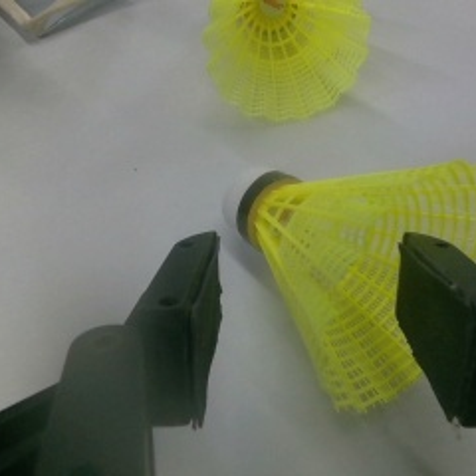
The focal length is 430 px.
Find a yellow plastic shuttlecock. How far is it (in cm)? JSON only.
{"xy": [288, 44], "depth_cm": 20.5}
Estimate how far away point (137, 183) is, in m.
0.183
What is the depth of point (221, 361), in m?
0.133
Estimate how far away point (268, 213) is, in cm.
12.9
